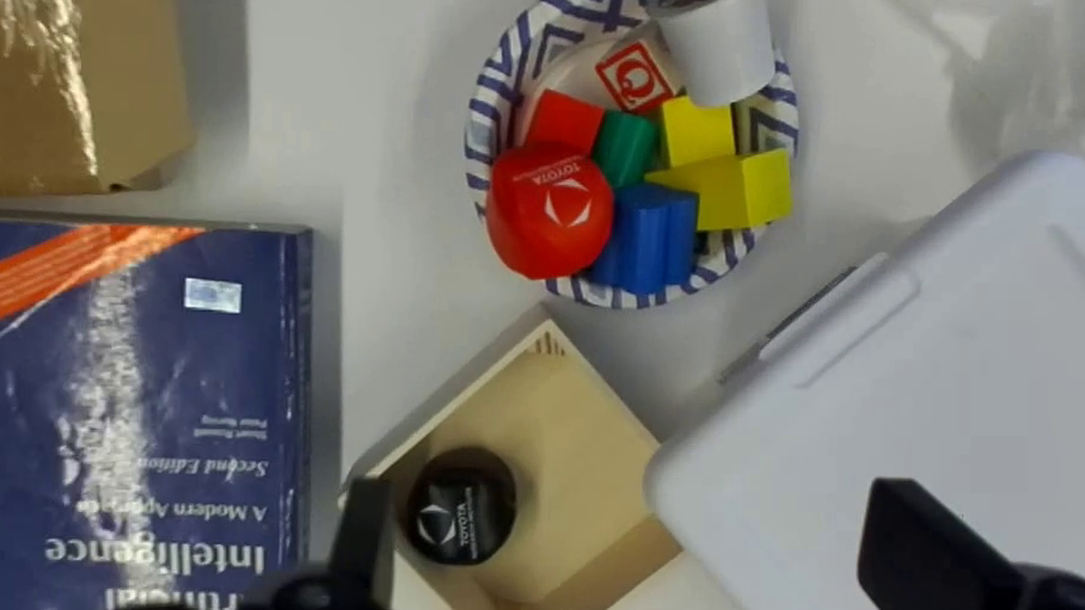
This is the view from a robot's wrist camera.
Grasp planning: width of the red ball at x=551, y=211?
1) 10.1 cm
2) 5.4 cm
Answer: 2
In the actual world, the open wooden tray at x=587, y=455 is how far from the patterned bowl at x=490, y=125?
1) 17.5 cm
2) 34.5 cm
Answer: 1
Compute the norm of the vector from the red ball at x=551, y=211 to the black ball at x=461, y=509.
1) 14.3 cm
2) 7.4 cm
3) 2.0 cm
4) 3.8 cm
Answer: 1
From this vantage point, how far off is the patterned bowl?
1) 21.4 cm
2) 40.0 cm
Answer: 2
